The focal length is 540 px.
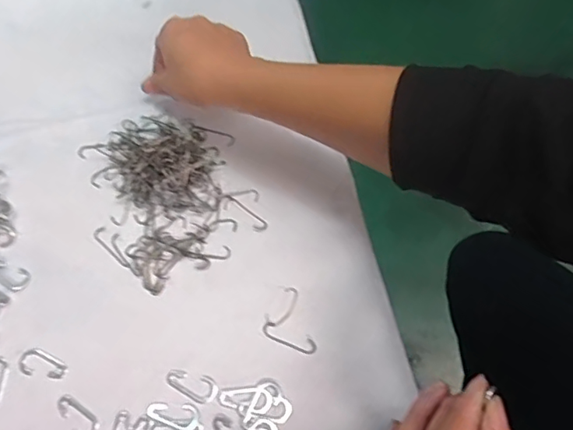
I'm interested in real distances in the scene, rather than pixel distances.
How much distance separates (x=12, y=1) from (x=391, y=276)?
0.88 meters

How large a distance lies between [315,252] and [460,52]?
183.1cm

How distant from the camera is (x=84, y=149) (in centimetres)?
47.0

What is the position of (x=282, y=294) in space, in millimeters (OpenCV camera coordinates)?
(-3, 60, 410)

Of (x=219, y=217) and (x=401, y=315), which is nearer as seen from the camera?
(x=219, y=217)

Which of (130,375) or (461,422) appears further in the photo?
(130,375)

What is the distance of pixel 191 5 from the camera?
0.52m

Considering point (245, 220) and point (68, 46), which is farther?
point (68, 46)

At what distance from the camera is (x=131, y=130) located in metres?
0.47

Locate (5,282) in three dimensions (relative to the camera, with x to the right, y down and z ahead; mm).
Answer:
(-222, 53, 423)

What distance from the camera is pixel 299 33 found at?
1.690ft

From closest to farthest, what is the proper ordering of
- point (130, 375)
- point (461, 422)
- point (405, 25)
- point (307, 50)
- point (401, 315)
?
point (461, 422) → point (130, 375) → point (307, 50) → point (401, 315) → point (405, 25)

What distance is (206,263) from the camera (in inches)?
16.62

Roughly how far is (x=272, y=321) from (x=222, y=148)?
0.16m

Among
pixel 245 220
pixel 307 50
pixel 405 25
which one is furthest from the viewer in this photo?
pixel 405 25

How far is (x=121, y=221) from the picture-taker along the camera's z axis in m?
0.44

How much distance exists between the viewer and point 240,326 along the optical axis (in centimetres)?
40.2

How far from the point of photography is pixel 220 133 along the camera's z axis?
474mm

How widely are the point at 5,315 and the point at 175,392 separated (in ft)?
0.48

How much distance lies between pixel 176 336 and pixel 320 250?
0.13 meters

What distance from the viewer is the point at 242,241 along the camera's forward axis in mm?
429

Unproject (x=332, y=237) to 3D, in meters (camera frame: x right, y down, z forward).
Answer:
(0.037, 0.018, 0.424)

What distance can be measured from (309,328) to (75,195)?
0.23 meters
